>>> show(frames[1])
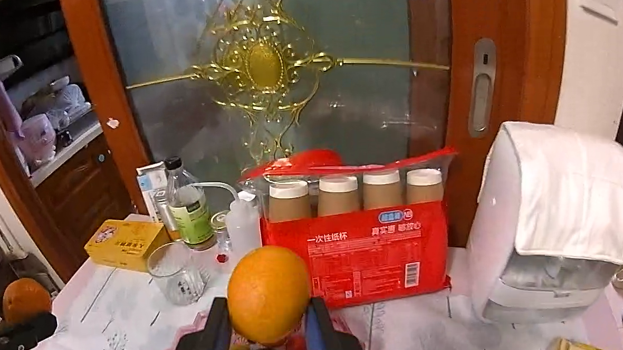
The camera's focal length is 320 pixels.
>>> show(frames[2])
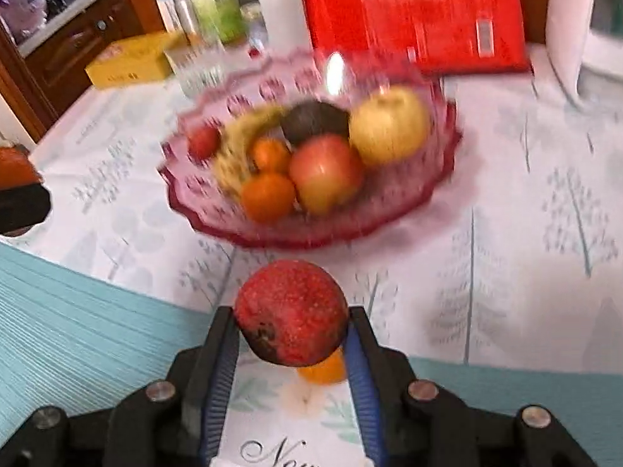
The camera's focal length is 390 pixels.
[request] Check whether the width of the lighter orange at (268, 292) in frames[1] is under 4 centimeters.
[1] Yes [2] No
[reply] [1] Yes
